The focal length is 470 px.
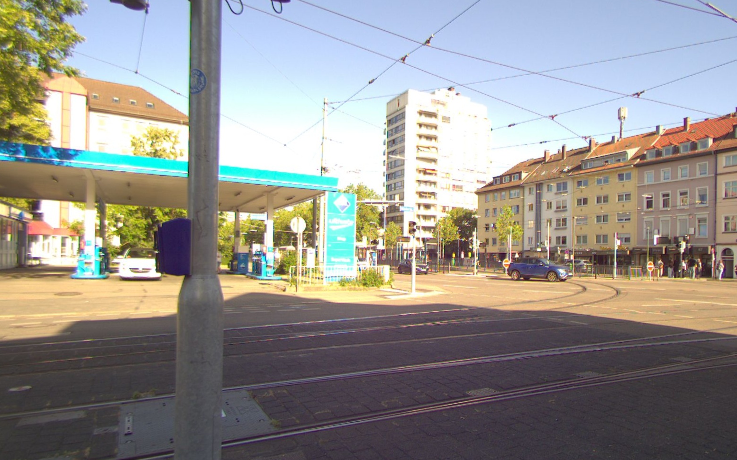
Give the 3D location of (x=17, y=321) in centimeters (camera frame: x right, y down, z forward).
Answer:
(-720, 184, 1013)

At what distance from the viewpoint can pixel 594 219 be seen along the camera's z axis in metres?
66.7

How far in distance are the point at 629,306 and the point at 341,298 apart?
28.2ft

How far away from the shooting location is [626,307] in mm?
12159

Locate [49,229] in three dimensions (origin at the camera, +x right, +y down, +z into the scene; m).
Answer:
(-30.91, 0.09, 48.01)

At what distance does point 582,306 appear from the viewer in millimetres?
12223

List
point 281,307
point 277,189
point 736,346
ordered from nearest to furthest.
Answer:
point 736,346 → point 281,307 → point 277,189

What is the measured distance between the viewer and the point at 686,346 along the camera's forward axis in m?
6.84

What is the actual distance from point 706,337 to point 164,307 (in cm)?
1241

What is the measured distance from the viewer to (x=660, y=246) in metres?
56.2

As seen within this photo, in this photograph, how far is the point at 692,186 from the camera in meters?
54.4

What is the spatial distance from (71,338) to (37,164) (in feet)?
54.9

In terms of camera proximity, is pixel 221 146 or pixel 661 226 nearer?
pixel 221 146

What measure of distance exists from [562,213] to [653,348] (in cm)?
7073

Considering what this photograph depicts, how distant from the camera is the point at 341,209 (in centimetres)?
2018

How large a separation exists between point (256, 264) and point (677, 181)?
5424 cm

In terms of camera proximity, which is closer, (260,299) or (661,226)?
(260,299)

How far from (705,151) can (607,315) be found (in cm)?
5607

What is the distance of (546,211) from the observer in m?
75.0

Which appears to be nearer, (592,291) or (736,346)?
(736,346)

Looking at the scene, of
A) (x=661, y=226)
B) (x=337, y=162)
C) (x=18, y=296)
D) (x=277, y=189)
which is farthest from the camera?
(x=661, y=226)

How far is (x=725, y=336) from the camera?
7.65m

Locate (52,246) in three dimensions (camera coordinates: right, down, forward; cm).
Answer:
(-3093, 169, 4839)
